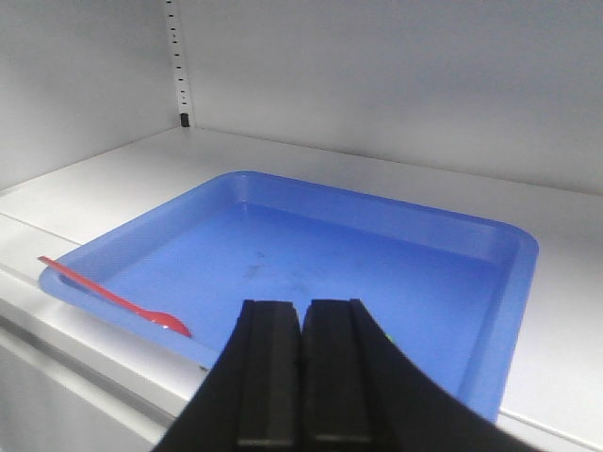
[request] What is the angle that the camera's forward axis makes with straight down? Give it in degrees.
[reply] Approx. 62 deg
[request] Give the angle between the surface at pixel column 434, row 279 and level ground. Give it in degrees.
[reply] Approx. 0 deg
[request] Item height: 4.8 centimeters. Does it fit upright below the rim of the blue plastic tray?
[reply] No
